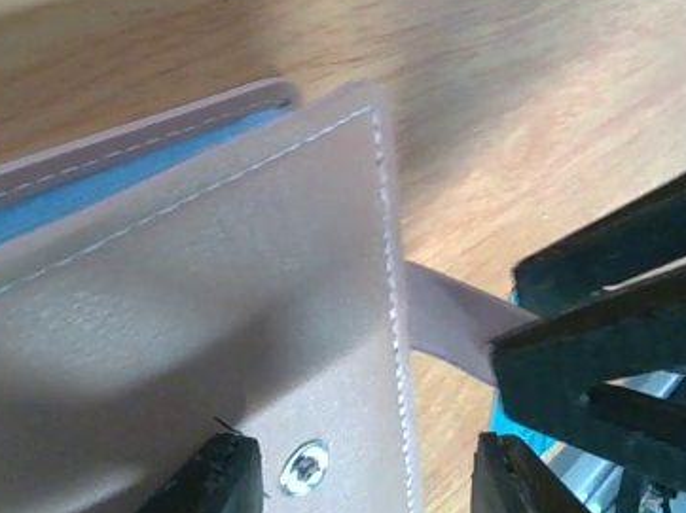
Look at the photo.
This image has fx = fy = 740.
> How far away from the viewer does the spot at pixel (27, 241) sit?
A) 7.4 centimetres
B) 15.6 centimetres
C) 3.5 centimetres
A
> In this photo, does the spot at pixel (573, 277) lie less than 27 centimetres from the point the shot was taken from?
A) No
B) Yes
B
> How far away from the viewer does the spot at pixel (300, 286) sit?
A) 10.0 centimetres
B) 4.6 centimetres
A
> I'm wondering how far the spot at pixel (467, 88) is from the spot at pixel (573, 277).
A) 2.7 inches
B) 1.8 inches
B
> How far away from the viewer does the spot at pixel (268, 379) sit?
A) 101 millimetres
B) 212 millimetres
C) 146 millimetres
A
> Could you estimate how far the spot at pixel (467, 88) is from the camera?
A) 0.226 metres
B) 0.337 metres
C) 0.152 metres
C
